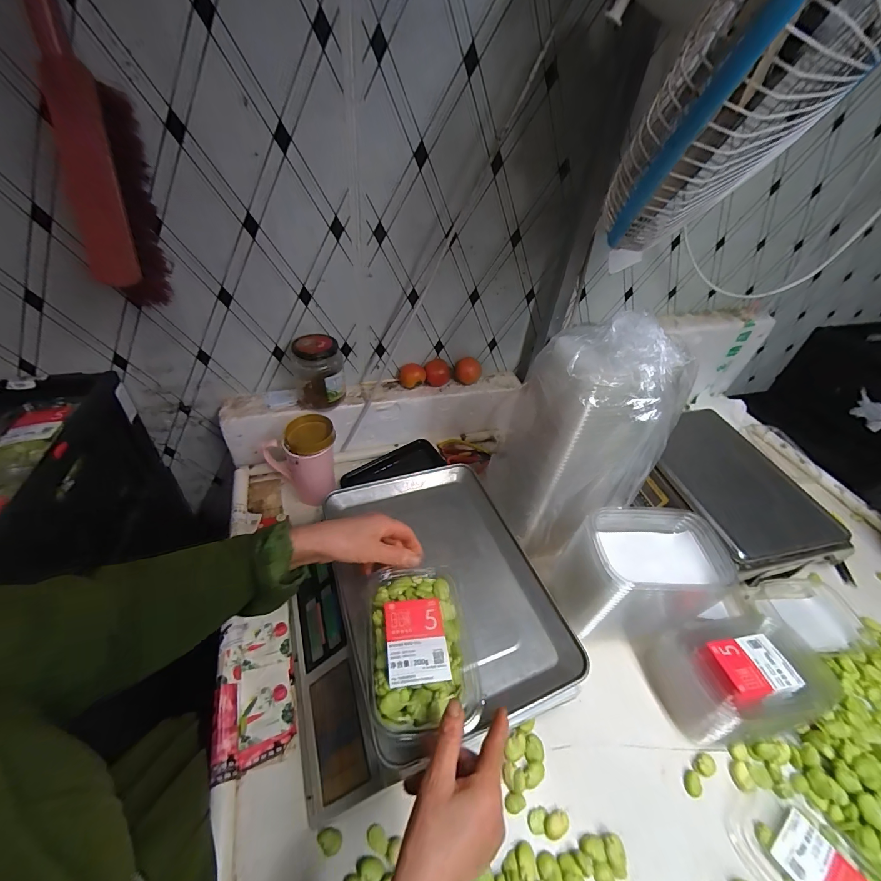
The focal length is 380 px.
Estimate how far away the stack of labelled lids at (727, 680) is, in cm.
48.3
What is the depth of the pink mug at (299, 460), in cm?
61.6
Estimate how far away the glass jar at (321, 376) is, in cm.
64.6
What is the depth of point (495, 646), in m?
0.436
